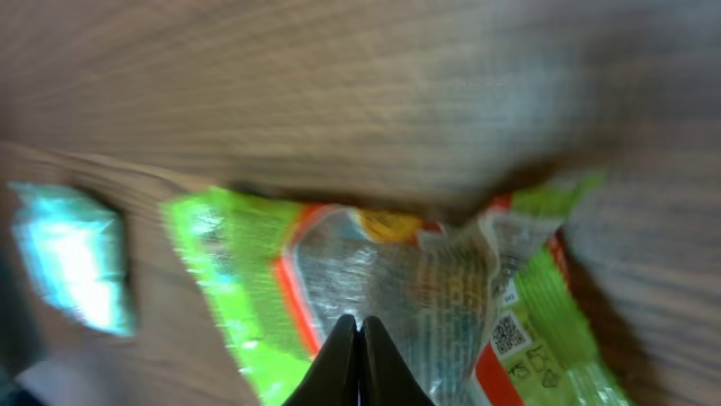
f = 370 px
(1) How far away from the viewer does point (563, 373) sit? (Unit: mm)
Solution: Around 110 millimetres.
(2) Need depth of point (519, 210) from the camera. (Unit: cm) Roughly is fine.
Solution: Around 11 centimetres.
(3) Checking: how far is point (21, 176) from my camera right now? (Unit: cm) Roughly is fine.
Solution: Around 31 centimetres.
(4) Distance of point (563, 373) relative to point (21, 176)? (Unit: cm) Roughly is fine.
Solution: Around 41 centimetres.
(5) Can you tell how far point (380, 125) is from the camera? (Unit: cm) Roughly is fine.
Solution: Around 13 centimetres.
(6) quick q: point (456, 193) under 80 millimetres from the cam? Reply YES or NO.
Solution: NO.
